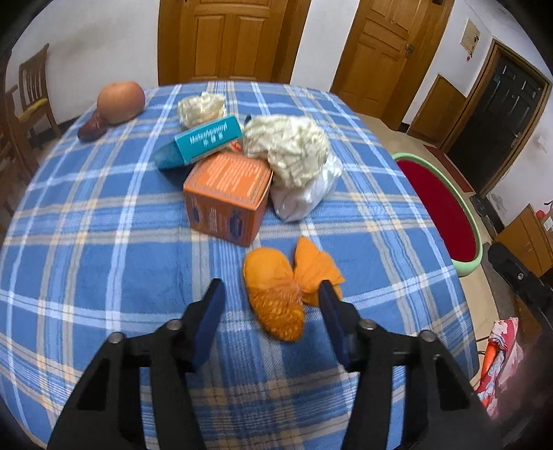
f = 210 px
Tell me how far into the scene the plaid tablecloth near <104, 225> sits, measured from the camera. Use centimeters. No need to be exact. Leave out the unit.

14

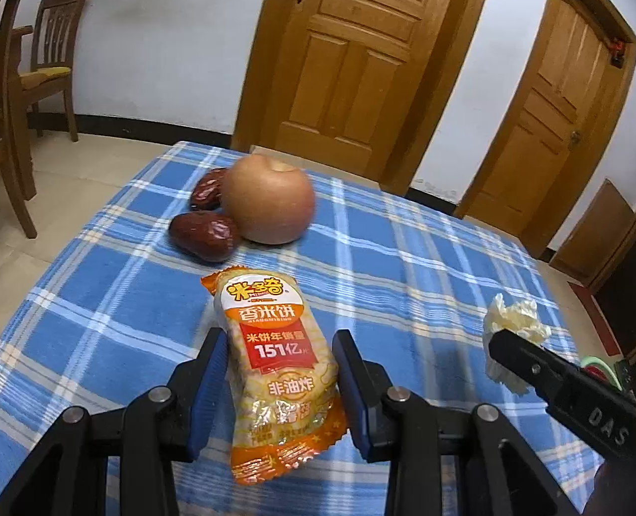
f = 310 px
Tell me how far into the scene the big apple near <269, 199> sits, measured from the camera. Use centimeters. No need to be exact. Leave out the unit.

21

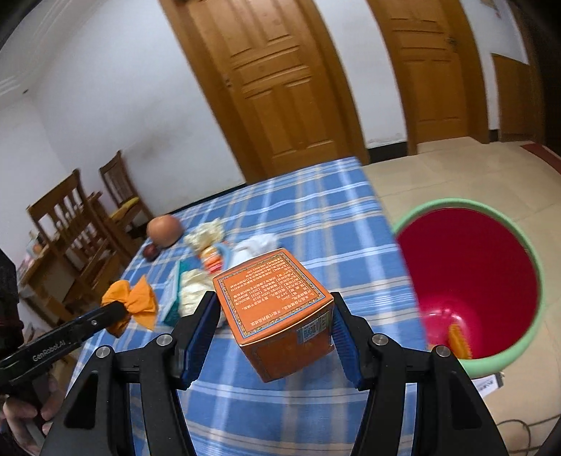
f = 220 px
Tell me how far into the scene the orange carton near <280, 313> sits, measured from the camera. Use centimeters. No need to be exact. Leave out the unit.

9

